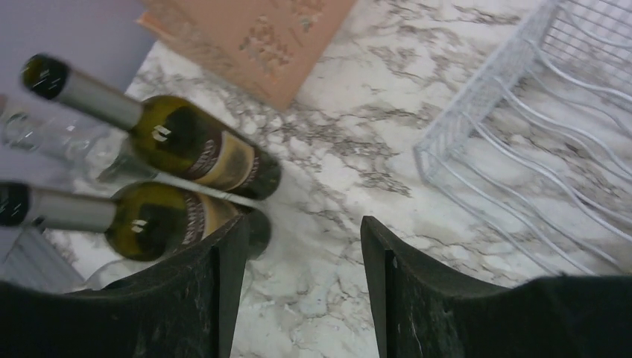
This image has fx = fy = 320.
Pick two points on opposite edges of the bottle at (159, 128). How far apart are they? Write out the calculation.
Real size ~ 28.4 cm
Endpoints: (27, 62), (277, 187)
Size in the image = sqrt((277 - 27)**2 + (187 - 62)**2) = 280 px
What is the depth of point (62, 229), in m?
0.218
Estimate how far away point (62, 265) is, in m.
0.561
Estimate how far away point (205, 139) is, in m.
0.299
